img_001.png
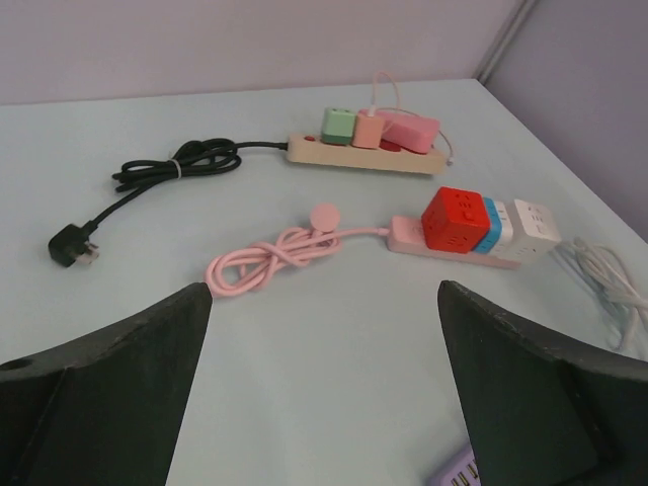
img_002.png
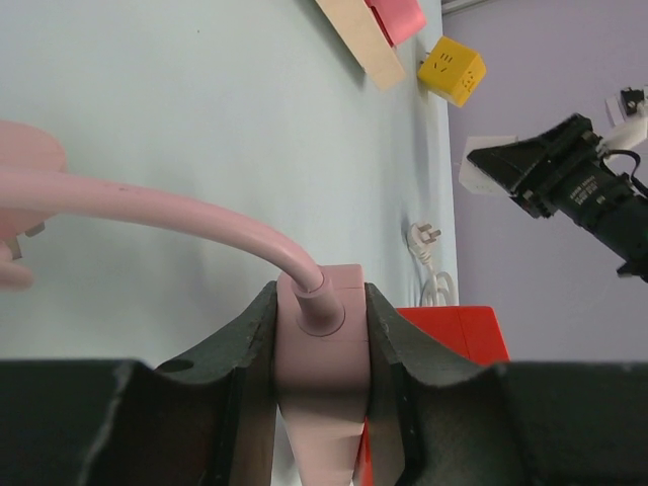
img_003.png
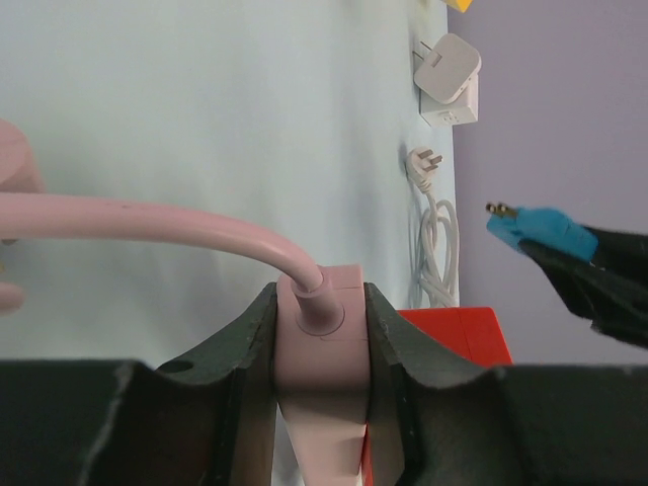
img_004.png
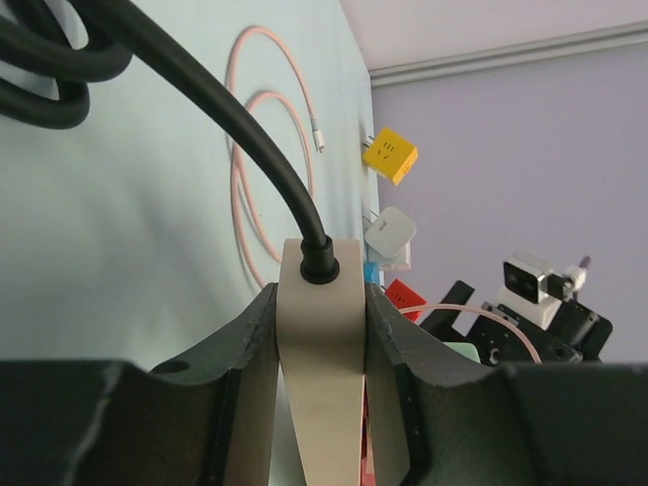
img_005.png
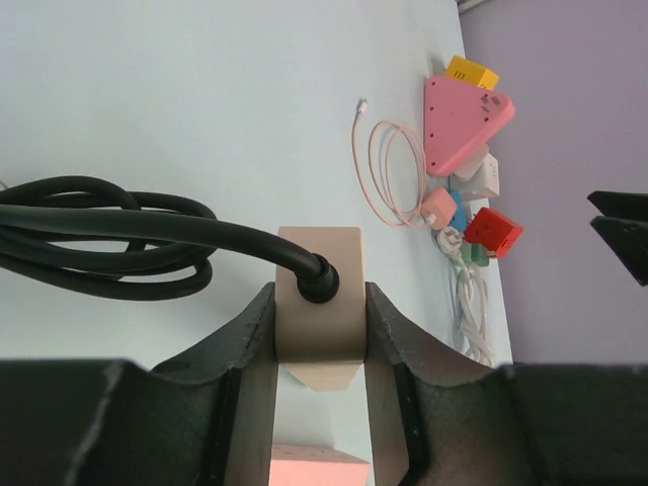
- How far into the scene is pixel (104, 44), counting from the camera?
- 24.2 cm.
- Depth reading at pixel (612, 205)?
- 43.5 cm.
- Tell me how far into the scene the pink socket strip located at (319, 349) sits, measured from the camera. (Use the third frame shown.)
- 11.3 cm.
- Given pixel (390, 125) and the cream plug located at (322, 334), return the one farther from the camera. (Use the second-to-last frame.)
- Pixel (390, 125).
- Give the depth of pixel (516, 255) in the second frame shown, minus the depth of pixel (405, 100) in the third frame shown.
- 23.0 cm.
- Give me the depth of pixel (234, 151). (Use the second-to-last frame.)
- 20.1 cm.
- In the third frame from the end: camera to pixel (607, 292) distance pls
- 26.1 cm.
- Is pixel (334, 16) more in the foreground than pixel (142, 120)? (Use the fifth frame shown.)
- No.
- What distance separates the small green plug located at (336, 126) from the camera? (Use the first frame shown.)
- 55.0 cm.
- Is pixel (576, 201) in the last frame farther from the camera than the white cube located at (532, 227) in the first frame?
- Yes.
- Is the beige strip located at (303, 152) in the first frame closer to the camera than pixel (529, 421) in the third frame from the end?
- No.
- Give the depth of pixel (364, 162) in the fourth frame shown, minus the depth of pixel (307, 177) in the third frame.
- 34.6 cm.
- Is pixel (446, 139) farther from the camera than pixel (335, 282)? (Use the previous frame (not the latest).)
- Yes.
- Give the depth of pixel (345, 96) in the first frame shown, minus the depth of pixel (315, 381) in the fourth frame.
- 59.0 cm.
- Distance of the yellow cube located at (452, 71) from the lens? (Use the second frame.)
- 50.9 cm.
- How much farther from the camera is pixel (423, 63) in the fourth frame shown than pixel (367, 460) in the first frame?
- 37.6 cm.
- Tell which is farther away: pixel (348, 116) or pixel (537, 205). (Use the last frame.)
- Pixel (537, 205).
